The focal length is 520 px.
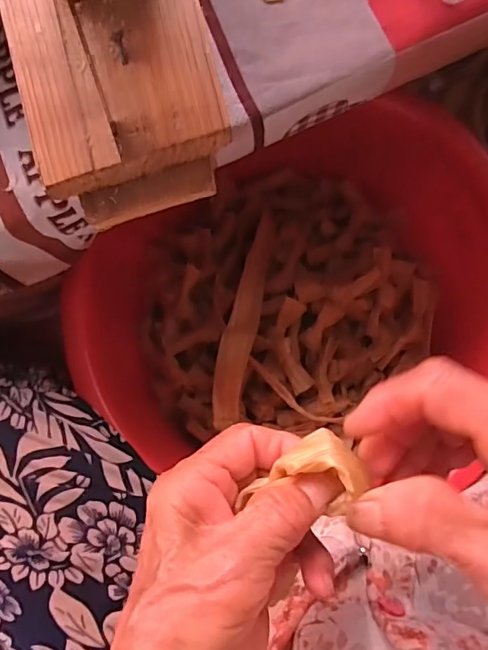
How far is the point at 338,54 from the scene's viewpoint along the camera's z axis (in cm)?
26.6

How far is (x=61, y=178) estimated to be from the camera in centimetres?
22.6

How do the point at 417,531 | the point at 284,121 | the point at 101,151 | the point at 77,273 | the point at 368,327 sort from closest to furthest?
the point at 417,531
the point at 101,151
the point at 284,121
the point at 77,273
the point at 368,327

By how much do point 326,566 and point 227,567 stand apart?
0.056 meters

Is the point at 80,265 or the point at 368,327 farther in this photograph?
the point at 368,327

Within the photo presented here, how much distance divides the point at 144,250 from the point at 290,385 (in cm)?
17.3

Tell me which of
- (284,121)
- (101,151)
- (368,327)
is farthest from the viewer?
(368,327)

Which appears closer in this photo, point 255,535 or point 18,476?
point 255,535

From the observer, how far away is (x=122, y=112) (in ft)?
0.745

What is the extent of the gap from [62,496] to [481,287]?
326mm

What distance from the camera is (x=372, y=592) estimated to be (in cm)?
26.2

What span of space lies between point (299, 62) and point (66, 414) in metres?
0.243

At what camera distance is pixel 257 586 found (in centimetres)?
17.6

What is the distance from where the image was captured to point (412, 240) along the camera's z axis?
18.03 inches

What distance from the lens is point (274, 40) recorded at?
0.270 m

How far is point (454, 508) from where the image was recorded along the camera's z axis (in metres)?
0.169

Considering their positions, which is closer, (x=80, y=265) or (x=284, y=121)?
(x=284, y=121)

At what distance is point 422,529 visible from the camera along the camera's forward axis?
16.8cm

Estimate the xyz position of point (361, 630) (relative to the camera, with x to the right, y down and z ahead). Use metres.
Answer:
(0.056, 0.145, 0.246)

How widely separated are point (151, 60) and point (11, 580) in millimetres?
269

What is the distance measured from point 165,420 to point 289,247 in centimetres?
18.7

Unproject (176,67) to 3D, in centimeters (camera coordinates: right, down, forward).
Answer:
(-3.0, -11.5, 22.9)

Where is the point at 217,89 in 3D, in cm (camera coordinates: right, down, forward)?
(-1.2, -10.5, 22.9)
